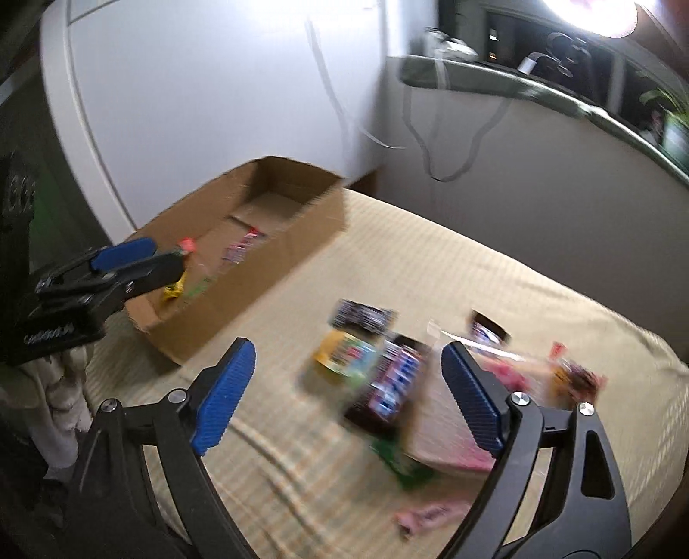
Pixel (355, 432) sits 17cm from the camera.
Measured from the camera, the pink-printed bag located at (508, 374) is 14cm away.
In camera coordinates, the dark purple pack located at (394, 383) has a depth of 17cm.
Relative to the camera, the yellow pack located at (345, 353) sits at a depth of 19cm.
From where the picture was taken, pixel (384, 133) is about 63cm away.
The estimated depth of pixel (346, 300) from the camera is 25cm.
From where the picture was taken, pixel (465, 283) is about 25cm away.
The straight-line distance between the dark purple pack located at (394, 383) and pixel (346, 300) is 9cm.
